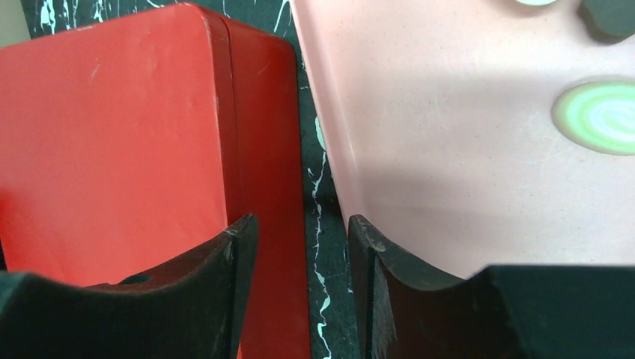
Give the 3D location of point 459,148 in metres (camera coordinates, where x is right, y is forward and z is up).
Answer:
(0.066, 0.152, 0.016)

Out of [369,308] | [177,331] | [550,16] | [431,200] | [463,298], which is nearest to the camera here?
[463,298]

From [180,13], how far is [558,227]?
0.593 feet

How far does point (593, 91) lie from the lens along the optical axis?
121mm

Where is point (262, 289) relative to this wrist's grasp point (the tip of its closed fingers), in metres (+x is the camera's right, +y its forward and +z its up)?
(-0.019, 0.010, -0.035)

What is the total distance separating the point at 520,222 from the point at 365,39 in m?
0.11

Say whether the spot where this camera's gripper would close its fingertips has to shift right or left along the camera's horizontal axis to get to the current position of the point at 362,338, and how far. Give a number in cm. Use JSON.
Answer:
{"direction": "right", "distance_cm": 2.2}

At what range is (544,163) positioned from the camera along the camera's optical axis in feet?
0.45

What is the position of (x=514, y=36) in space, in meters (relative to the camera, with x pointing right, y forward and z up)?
(0.082, 0.134, 0.061)

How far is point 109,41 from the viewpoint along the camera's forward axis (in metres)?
0.15

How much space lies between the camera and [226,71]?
5.18 inches

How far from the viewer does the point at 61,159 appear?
0.605 ft

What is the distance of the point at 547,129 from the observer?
0.443 ft

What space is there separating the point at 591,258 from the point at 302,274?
5.60 inches

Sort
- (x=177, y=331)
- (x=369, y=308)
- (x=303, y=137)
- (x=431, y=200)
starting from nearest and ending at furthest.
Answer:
(x=177, y=331) < (x=369, y=308) < (x=431, y=200) < (x=303, y=137)

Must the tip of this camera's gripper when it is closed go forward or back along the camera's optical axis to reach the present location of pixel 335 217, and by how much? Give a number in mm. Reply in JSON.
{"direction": "forward", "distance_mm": 41}

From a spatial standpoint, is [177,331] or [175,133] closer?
[177,331]

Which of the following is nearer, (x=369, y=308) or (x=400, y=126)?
(x=369, y=308)

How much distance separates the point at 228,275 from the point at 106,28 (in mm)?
129

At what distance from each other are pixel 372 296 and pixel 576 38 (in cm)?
12.9

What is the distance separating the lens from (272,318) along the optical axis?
16.9 cm

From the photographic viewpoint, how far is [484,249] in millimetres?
154

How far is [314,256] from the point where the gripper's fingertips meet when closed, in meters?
0.06

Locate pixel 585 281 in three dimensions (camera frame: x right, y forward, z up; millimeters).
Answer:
(28, 33, -10)

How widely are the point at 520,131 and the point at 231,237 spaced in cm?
12.7

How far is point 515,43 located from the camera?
13.4cm

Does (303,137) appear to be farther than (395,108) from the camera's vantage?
Yes
